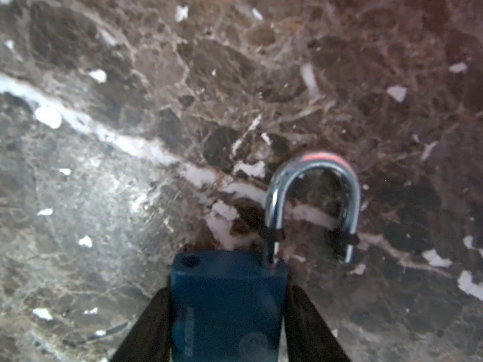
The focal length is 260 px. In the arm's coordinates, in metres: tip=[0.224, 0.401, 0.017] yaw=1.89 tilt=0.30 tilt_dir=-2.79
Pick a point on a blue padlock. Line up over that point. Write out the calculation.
Blue padlock: pixel (227, 309)
Going straight down, the gripper lands at: (224, 301)
Offset right in the picture ≈ 0.002 m
Offset up in the picture ≈ 0.006 m, after correcting for the viewing angle (in raw pixels, the point is below the landing spot)
Picture right, in the arm's axes = (cos(yaw), sin(yaw)) = (cos(1.89), sin(1.89)) = (-0.314, 0.949)
Picture up, in the arm's axes = (-sin(yaw), cos(yaw)) = (-0.949, -0.314)
Move = offset right × picture right + offset up × picture up = 0.002 × (-0.314, 0.949) + 0.006 × (-0.949, -0.314) = (-0.006, 0.000) m
Goal = tip + move = (0.224, 0.401) + (-0.006, 0.000) = (0.218, 0.401) m
Length of the move = √((-0.006)² + 0.000²) = 0.006 m
Lined up already (within 0.02 m)? 0.006 < 0.02, so yes
